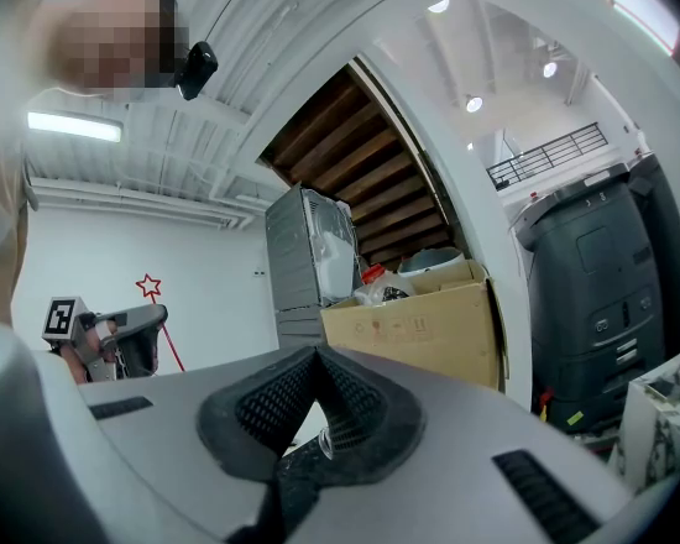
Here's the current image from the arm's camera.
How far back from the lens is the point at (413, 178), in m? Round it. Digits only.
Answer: 1.71
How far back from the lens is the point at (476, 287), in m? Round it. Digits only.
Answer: 0.37
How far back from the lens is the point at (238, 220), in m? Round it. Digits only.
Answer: 2.46
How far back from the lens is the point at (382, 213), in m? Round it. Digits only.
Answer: 2.16
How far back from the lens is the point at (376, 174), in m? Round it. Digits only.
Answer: 1.73
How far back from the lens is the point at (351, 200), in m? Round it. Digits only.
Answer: 2.03
